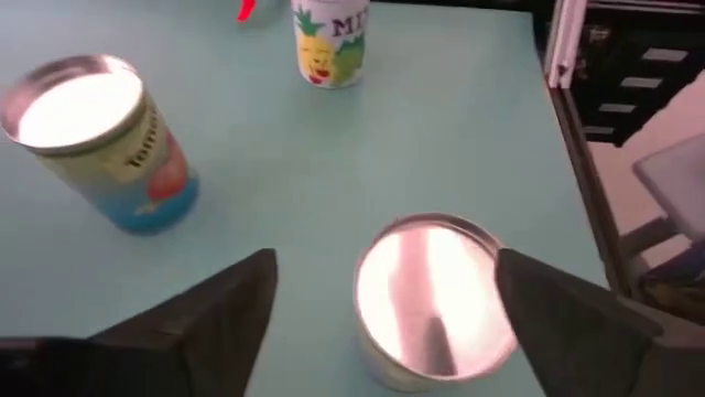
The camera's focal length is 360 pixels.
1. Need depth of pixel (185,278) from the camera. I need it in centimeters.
Around 23.1 cm.
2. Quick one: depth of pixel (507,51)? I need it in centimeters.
It's about 35.9 cm away.
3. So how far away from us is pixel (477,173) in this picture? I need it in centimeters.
Its depth is about 28.3 cm.
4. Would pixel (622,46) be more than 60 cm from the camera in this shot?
no
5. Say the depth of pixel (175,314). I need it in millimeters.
I'd say 65 mm.
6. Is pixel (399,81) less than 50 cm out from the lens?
yes
